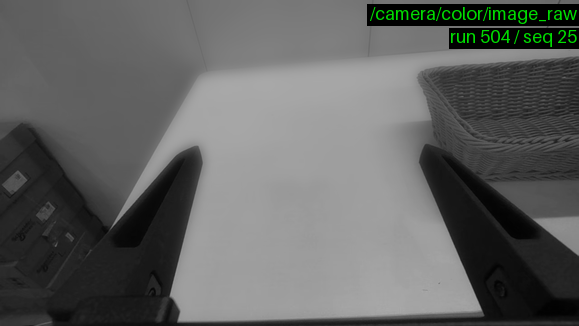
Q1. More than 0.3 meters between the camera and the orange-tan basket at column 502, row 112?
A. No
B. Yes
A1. B. Yes

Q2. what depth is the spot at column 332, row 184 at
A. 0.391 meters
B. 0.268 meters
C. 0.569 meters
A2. A. 0.391 meters

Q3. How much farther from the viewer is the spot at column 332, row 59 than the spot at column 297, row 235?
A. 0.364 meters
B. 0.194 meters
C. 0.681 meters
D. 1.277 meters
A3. A. 0.364 meters

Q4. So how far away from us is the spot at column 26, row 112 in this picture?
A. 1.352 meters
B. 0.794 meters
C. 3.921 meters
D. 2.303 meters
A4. B. 0.794 meters

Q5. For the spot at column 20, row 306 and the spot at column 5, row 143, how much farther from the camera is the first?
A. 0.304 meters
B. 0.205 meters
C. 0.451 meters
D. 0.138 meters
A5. B. 0.205 meters

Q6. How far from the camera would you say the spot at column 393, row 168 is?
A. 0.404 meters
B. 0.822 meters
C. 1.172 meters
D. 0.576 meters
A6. A. 0.404 meters

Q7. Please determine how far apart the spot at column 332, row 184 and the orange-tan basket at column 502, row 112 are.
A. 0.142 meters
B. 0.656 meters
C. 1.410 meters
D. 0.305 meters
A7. D. 0.305 meters

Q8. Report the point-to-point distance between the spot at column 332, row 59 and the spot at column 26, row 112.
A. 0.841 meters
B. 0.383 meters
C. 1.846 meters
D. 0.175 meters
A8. A. 0.841 meters

